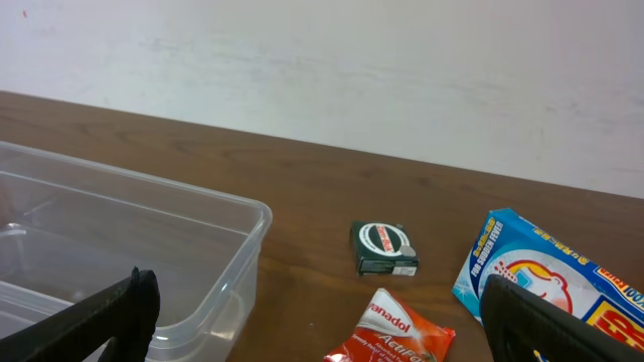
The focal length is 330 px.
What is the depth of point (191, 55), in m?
0.597
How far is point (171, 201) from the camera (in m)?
0.283
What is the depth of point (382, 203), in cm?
46.2
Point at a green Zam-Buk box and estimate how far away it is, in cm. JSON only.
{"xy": [385, 254], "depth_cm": 33.7}
